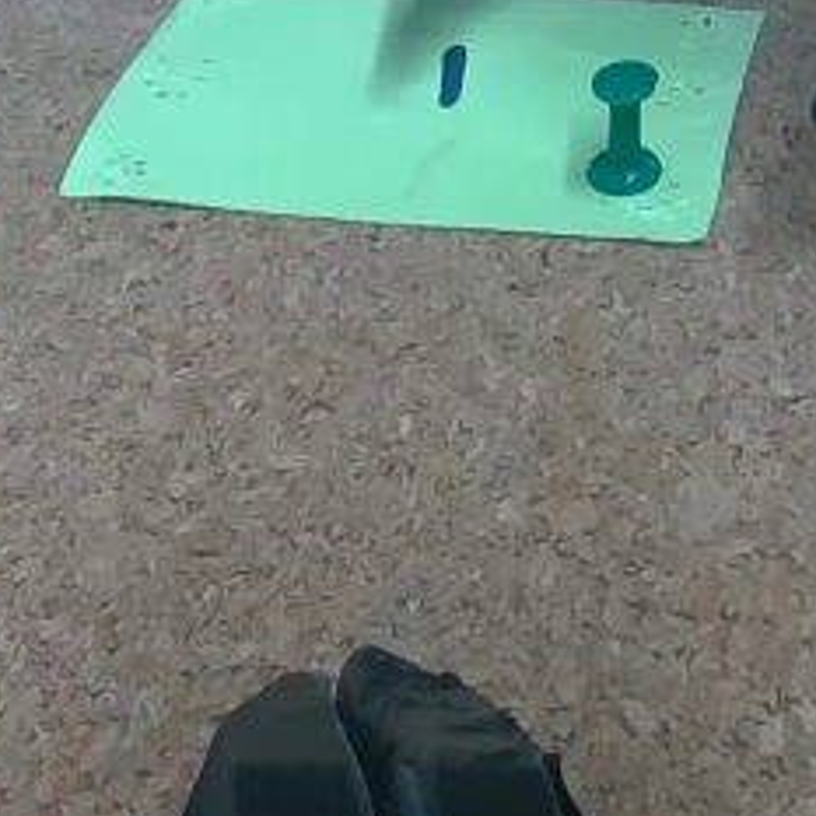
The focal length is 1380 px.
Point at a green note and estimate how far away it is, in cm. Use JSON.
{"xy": [288, 96], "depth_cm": 16.9}
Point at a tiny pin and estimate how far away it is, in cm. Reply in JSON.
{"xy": [625, 169], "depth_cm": 14.8}
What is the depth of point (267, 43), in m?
0.18
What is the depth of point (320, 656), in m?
0.11
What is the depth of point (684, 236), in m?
0.14
